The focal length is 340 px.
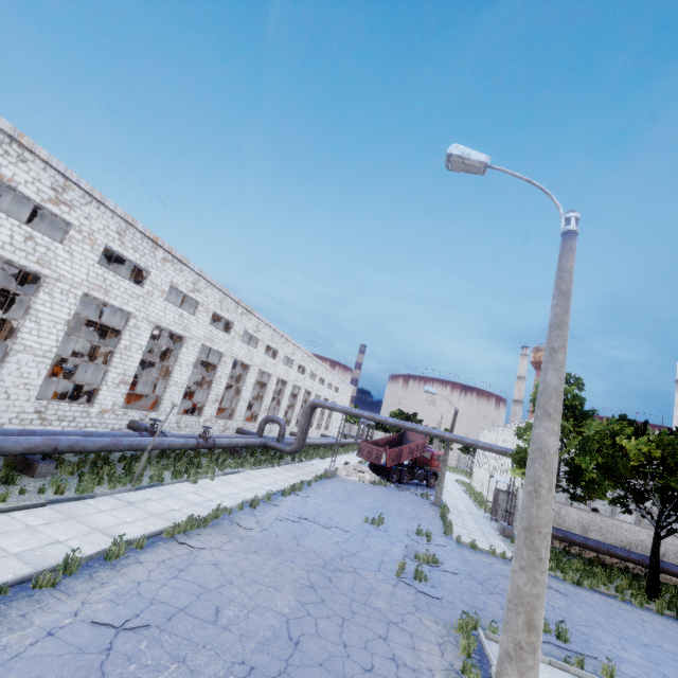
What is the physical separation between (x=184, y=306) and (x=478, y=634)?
1374 inches

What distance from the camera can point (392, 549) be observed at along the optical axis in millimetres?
13586

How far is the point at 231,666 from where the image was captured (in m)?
5.73

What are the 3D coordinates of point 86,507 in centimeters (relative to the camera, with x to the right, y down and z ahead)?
(-750, 502, 1006)

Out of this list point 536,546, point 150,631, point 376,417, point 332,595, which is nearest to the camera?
point 536,546

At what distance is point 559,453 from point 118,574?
63.8 feet

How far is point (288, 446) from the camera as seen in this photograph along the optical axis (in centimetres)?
2650

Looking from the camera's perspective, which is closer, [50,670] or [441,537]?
[50,670]

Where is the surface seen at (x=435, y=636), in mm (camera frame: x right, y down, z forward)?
(2366, 7252, 8273)

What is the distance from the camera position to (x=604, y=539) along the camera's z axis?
21875mm

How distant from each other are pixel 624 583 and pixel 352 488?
1536 centimetres

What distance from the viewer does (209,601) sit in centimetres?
729

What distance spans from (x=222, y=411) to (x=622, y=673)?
102 ft

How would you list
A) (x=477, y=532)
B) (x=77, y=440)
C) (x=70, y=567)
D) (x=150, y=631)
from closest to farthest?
1. (x=150, y=631)
2. (x=70, y=567)
3. (x=77, y=440)
4. (x=477, y=532)

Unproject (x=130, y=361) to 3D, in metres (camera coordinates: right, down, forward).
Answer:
(-11.64, 1.27, 18.95)

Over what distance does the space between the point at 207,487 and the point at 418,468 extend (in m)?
24.8

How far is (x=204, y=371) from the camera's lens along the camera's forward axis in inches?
2103

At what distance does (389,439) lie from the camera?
34.4 meters

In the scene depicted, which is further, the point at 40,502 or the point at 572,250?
the point at 40,502

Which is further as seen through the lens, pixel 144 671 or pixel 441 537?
pixel 441 537

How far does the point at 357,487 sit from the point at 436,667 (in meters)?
17.7

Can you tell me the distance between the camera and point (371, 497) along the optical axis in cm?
2241

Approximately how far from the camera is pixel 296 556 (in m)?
10.6
